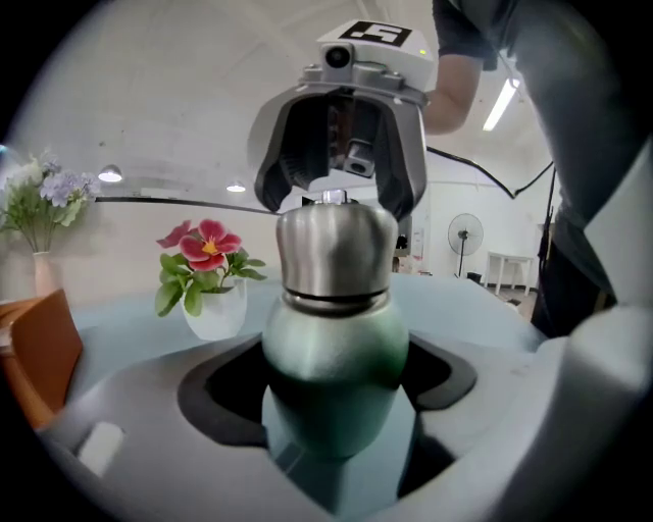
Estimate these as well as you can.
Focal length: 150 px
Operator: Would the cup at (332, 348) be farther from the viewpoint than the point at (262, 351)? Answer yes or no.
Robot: No.
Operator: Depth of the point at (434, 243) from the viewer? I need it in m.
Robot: That's 2.871 meters.
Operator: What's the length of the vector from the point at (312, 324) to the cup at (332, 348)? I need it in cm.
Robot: Somewhere around 1.5 centimeters.
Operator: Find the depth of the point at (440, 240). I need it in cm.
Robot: It's about 276.7 centimeters away.
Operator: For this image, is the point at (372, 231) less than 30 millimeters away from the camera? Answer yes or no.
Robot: No.
